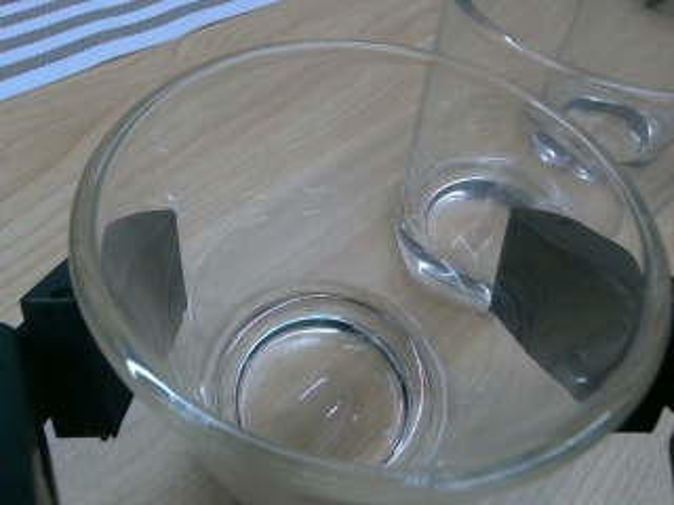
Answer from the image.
depth of the spot at pixel (x=5, y=26): 0.227 m
foreground pick, the spot at pixel (x=60, y=66) vs the spot at pixel (x=426, y=310): The spot at pixel (x=426, y=310)
nearer the camera, the spot at pixel (x=24, y=137) or the spot at pixel (x=300, y=26): The spot at pixel (x=24, y=137)
the spot at pixel (x=85, y=411) distance from viewpoint: 0.077 m
the spot at pixel (x=159, y=432) camera distance: 0.121 m
